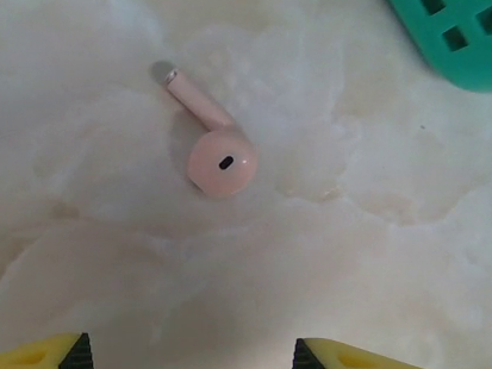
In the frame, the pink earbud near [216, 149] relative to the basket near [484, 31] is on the left.
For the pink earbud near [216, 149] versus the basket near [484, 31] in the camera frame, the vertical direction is down.
